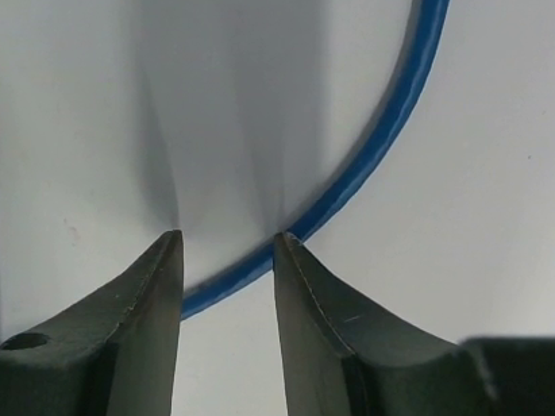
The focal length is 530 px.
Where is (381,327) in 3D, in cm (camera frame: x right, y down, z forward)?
(1.6, 1.8, 8.3)

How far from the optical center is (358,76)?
0.433ft

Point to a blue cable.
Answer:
(408, 85)

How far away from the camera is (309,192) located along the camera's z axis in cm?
15.1

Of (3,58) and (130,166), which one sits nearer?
(3,58)

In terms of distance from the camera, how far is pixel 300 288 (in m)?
0.102

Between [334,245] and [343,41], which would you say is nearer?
[343,41]

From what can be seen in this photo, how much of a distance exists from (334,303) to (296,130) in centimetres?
5.9

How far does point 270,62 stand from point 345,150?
32 mm

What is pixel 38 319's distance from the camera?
0.166 metres

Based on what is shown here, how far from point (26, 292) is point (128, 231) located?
1.62 inches

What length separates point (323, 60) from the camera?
0.422 feet

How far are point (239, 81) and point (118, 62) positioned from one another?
0.030m

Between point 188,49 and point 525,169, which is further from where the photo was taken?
point 525,169

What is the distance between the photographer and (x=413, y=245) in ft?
0.545

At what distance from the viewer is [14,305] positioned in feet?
0.531

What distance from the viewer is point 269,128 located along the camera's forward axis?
13.8 centimetres

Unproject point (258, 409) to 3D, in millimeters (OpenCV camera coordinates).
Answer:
(-8, 78, 208)
